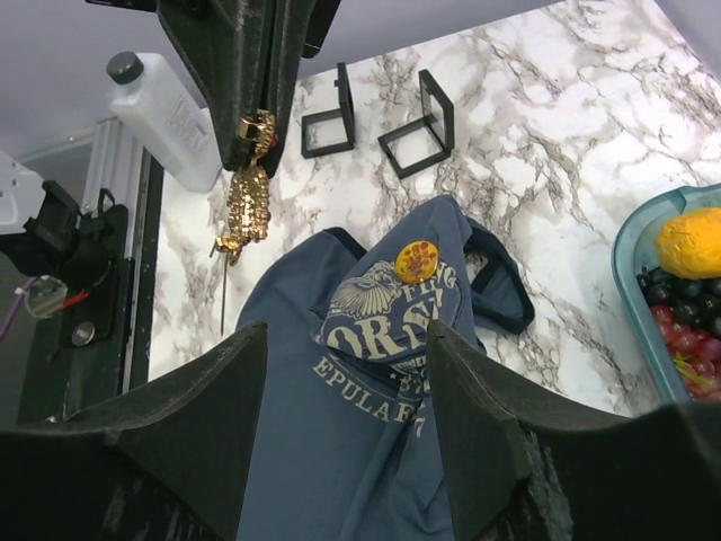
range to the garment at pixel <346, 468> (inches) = 15.8
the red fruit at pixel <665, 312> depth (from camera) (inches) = 14.4
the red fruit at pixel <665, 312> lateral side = right
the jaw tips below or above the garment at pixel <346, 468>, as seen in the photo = above
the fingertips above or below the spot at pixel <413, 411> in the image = above
